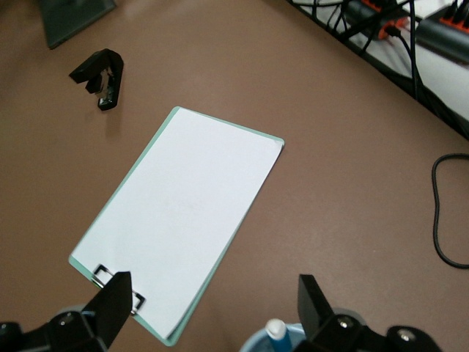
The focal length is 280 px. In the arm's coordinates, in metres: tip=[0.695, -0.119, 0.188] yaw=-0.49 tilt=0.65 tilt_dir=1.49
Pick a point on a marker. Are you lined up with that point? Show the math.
Marker: at (275, 328)
Spot straight below the gripper: (274, 299)
Gap right in the image ~ 0.019 m
Gap up in the image ~ -0.027 m
Image right, in the arm's axes = (cos(yaw), sin(yaw)) = (cos(-0.49), sin(-0.49)) = (0.882, -0.471)
Image up, in the arm's axes = (-sin(yaw), cos(yaw)) = (0.471, 0.882)
Move = gap right * image right + gap up * image up = 0.019 * (0.882, -0.471) + (-0.027) * (0.471, 0.882) = (0.004, -0.033) m
New position = tip + move = (0.695, -0.119) + (0.004, -0.033) = (0.699, -0.152) m
Length of the move = sqrt(0.004**2 + (-0.033)**2) = 0.033 m
Lined up (within 0.02 m)? 0.033 >= 0.02, so no
